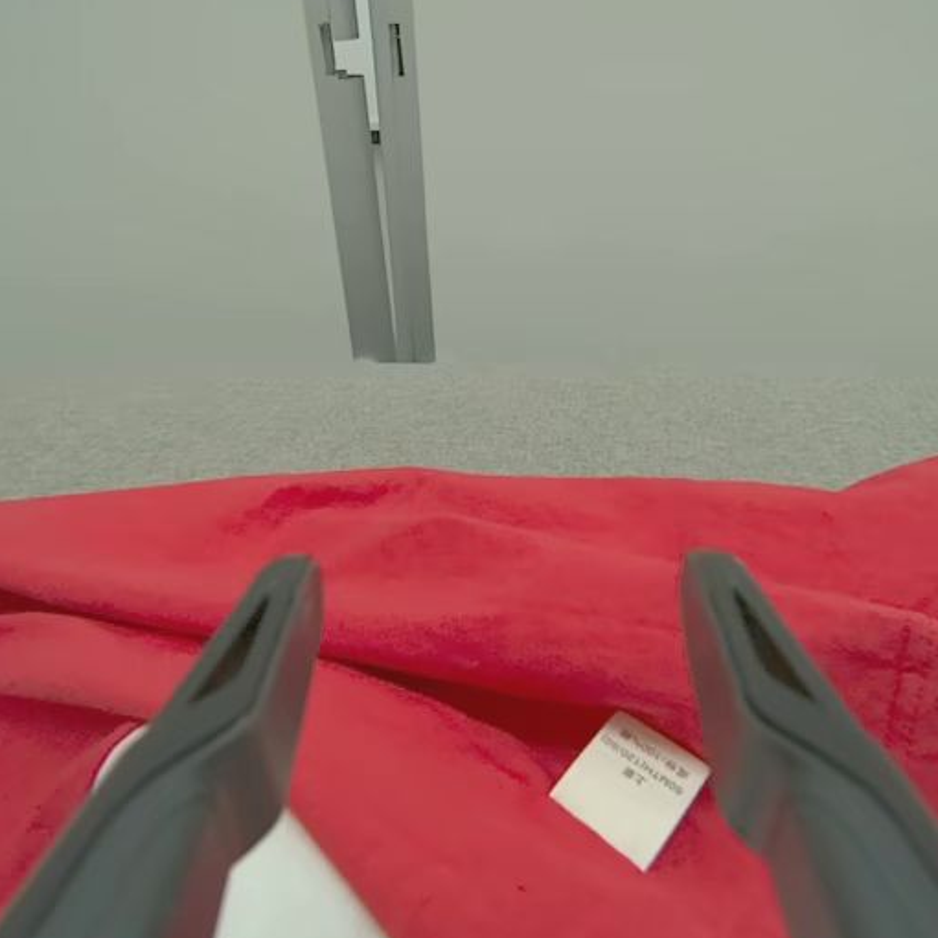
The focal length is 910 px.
Q: With the gripper opened to 1 cm, will the tag fit between the fingers? Yes or no?
A: no
Q: For this image, determine the depth of the tag. (in centimetres) A rough figure will do. Number only.
A: 20
